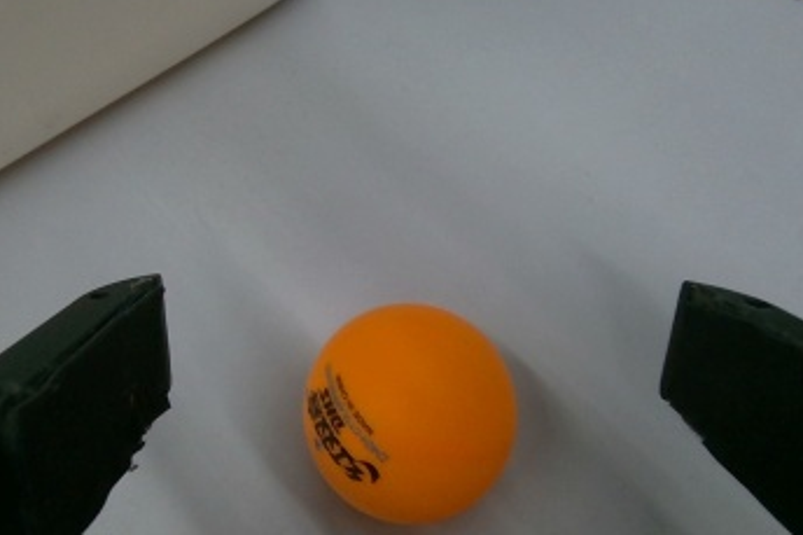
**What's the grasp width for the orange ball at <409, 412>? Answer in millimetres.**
37 millimetres.

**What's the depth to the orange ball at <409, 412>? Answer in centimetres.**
8.3 centimetres.

